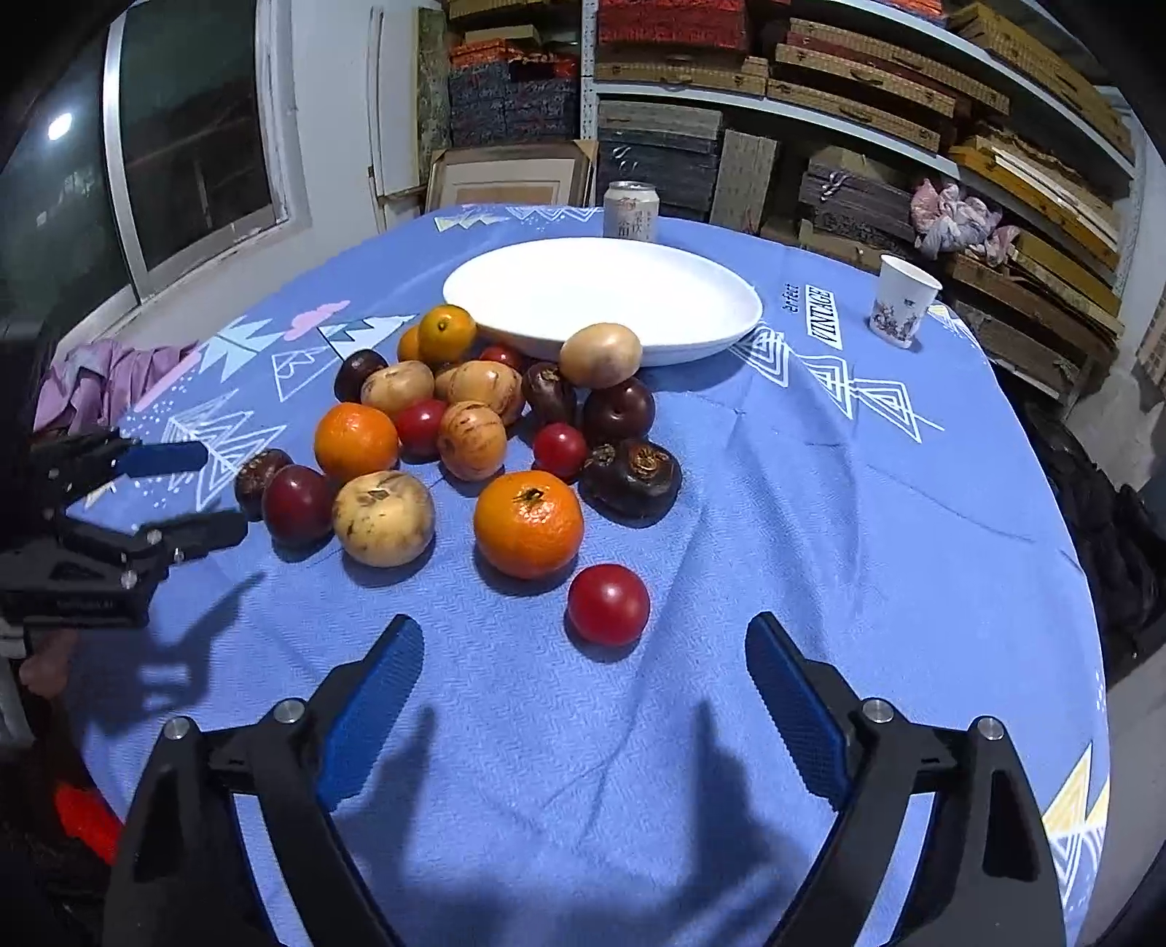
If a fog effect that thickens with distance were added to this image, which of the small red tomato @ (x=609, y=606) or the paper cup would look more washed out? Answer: the paper cup
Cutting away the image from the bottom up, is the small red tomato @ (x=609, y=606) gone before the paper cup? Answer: yes
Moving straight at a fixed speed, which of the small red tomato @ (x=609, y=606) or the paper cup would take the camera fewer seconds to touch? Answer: the small red tomato
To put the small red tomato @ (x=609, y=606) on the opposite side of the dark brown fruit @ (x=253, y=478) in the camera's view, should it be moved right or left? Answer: left
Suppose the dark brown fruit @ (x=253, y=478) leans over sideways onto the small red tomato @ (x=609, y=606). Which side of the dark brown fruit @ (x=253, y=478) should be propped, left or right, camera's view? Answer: right
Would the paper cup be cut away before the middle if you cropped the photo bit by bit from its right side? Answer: yes
